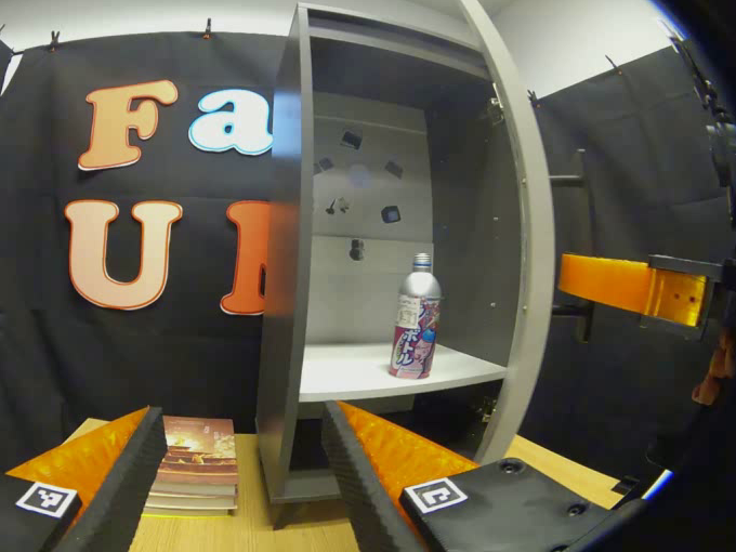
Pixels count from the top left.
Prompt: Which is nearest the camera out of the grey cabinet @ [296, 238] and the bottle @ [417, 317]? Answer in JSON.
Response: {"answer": "grey cabinet"}

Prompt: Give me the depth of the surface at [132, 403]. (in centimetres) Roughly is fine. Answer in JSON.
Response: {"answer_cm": 69}

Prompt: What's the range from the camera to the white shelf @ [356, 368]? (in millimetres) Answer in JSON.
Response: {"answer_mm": 529}

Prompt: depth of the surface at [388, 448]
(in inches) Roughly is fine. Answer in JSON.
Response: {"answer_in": 5}

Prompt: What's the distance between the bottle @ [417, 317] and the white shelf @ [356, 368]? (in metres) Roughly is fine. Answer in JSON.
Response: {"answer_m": 0.13}

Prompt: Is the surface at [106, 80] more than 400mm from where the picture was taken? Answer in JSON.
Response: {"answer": true}

